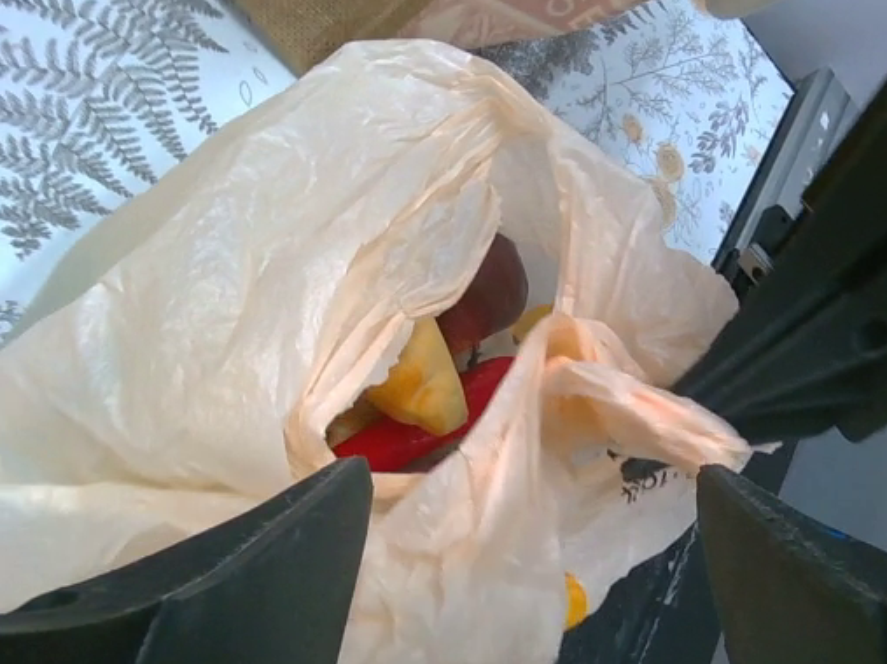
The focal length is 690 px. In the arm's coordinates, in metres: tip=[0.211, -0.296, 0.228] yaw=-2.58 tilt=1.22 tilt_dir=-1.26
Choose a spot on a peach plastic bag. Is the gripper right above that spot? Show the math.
Peach plastic bag: pixel (175, 387)
Spot straight below the gripper: (492, 485)
Error right in the picture ≈ -0.066 m
Error up in the picture ≈ 0.023 m
Picture right, in the arm's axes = (cos(yaw), sin(yaw)) = (cos(-2.58), sin(-2.58)) = (-0.846, -0.533)
Picture up, in the arm's axes = (-sin(yaw), cos(yaw)) = (0.533, -0.846)
Move = error right * picture right + error up * picture up = -0.066 * (-0.846, -0.533) + 0.023 * (0.533, -0.846) = (0.068, 0.016) m
New position = tip + move = (0.211, -0.296) + (0.068, 0.016) = (0.279, -0.280) m
Length of the move = sqrt(0.068^2 + 0.016^2) = 0.070 m
Lined up (within 0.02 m)? 0.070 >= 0.02, so no
